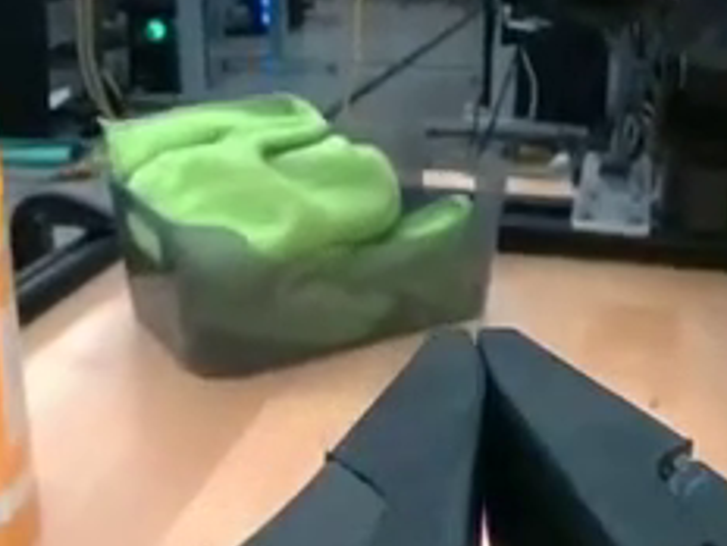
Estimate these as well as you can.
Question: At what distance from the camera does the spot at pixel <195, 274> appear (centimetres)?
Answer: About 49.2 cm.

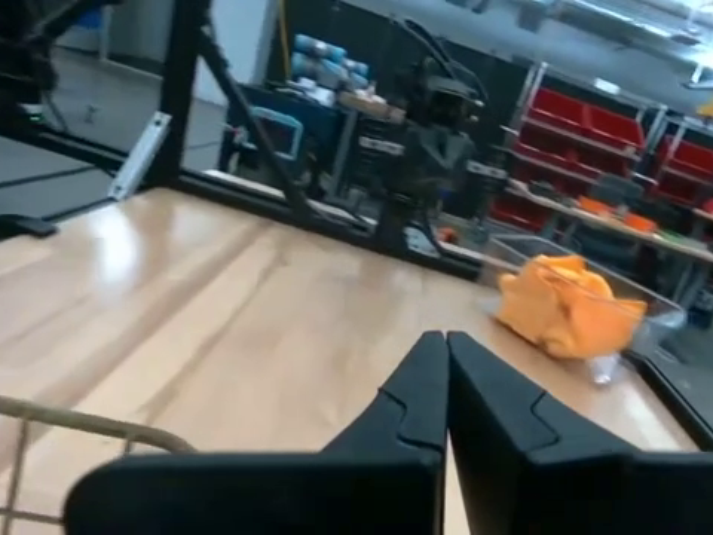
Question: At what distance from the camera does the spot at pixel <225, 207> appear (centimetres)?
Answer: About 75.5 cm.

